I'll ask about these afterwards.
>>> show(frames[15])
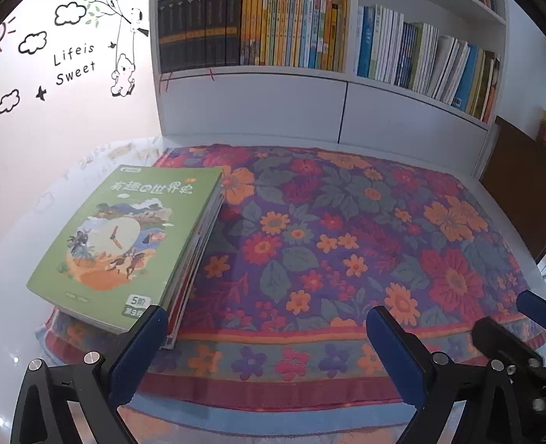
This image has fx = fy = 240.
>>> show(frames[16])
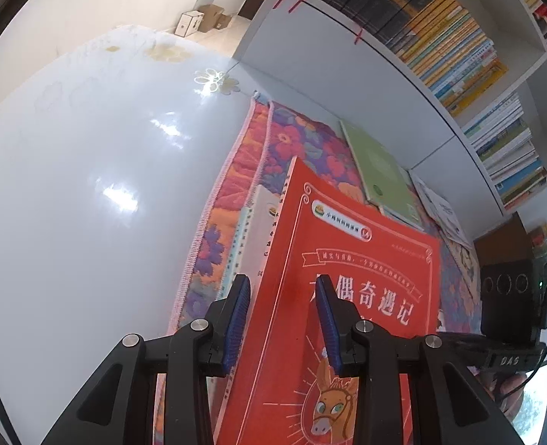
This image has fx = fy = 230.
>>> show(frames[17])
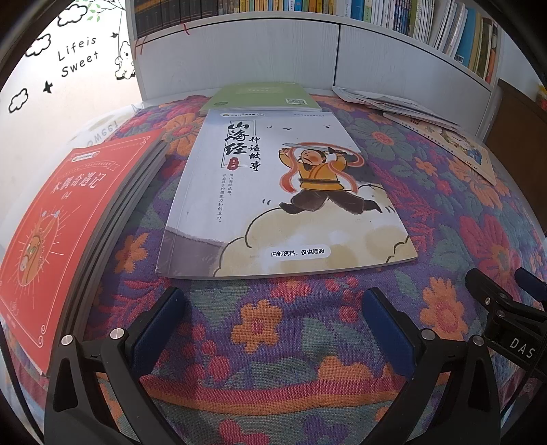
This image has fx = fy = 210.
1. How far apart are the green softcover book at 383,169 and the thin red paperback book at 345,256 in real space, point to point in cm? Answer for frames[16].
Around 30.4 centimetres.
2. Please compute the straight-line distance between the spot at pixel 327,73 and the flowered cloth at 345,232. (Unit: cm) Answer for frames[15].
About 41.0 centimetres apart.
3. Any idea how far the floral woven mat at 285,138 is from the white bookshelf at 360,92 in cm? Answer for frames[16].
About 24.6 centimetres.
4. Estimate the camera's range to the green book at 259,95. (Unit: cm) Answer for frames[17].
About 28.6 centimetres from the camera.
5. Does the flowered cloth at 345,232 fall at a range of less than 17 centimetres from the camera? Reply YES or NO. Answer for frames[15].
NO
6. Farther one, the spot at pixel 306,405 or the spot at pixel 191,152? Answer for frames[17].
Farther: the spot at pixel 191,152
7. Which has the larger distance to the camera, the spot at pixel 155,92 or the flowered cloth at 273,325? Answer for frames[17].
I'd go with the spot at pixel 155,92.
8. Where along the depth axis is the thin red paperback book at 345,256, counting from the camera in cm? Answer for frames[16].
About 16.8 centimetres.
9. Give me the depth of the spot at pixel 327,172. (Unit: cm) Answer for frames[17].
Approximately 16.6 centimetres.
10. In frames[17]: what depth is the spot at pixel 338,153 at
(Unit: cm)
Roughly 18.5 centimetres from the viewpoint.
